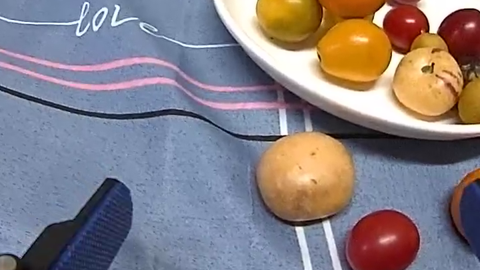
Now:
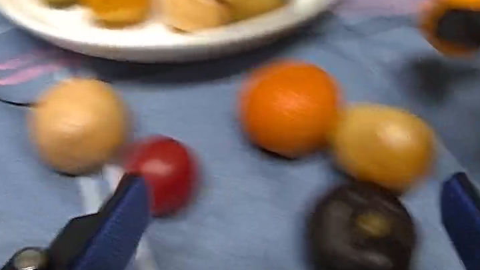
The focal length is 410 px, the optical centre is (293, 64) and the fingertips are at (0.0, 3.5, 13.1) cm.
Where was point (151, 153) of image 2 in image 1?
[388, 226]
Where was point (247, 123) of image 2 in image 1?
[455, 212]
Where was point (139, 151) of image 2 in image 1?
[369, 219]
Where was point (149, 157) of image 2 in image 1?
[386, 230]
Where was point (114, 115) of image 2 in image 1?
[349, 178]
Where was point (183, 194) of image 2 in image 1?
[405, 268]
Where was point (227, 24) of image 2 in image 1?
[451, 114]
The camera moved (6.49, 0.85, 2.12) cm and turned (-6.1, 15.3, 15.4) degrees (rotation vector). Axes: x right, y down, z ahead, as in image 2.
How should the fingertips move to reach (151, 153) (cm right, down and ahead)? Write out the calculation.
Match in image 1: (388, 226)
Lens distortion: too large to triangulate
Depth by eye: about 14.8 cm
Right of the camera: about -5.5 cm
Down from the camera: about 3.4 cm
From the fingertips = (right, down, depth) - fingertips = (-5.5, 3.4, 14.8) - (0.0, 3.5, 13.1) = (-5.5, -0.1, 1.7) cm
Would the fingertips close on that exact spot? no
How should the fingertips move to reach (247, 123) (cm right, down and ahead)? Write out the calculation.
Match in image 1: (455, 212)
Lens distortion: too large to triangulate
Depth by eye: about 17.7 cm
Right of the camera = (x - centre x) * depth / focal length = (247 - 293) * 17.7 / 410 = -2.0 cm
Down from the camera = (y - centre y) * depth / focal length = (123 - 64) * 17.7 / 410 = 2.5 cm
From the fingertips = (right, down, depth) - fingertips = (-2.0, 2.5, 17.7) - (0.0, 3.5, 13.1) = (-2.0, -1.0, 4.6) cm
Would the fingertips close on that exact spot? no
